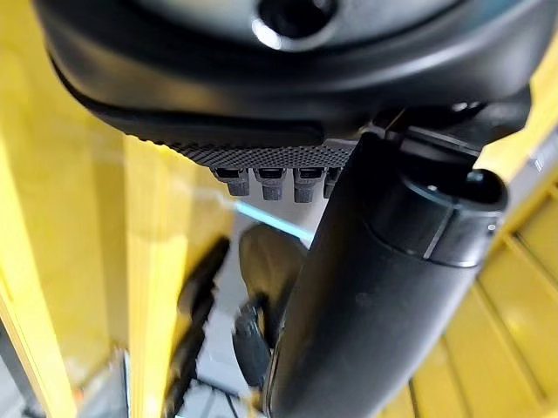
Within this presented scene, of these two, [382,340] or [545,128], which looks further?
[545,128]

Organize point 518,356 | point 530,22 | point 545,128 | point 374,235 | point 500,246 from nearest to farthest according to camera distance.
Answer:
point 530,22, point 374,235, point 545,128, point 518,356, point 500,246

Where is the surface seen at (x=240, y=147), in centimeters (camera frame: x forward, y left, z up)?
(7.4, 1.4, 2.0)

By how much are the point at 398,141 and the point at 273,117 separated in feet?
0.083

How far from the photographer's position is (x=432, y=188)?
5.1 centimetres

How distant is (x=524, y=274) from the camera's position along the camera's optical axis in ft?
2.042

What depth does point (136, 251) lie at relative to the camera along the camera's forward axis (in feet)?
1.514

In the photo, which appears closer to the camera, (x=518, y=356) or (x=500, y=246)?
(x=518, y=356)

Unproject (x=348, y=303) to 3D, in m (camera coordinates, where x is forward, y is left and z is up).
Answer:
(0.064, -0.014, -0.020)

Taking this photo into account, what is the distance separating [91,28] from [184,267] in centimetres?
62.0

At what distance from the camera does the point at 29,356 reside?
751 mm

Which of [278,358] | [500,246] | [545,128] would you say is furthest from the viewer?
[500,246]

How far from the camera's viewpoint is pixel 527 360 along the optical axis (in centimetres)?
51.9

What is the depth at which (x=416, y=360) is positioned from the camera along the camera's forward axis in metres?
0.069

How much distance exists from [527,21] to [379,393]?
89 mm

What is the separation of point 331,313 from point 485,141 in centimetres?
5.0

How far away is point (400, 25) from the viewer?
0.117 ft

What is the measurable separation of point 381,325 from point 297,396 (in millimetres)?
49

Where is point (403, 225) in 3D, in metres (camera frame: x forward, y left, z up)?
(0.053, -0.023, -0.001)

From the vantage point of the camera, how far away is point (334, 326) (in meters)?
0.068

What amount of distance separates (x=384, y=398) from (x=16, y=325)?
38.57 inches

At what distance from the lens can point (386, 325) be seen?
63 mm

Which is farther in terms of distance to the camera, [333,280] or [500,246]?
[500,246]
